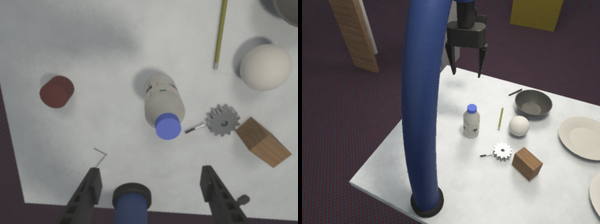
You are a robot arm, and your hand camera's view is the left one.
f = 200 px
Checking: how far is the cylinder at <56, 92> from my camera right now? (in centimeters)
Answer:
30.2
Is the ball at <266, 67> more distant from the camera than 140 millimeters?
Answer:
yes
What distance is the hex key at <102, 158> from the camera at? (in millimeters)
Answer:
409
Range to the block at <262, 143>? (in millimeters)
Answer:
329
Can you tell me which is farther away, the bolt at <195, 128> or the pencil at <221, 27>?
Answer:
bolt
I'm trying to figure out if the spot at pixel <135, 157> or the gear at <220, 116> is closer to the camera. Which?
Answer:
gear at <220, 116>
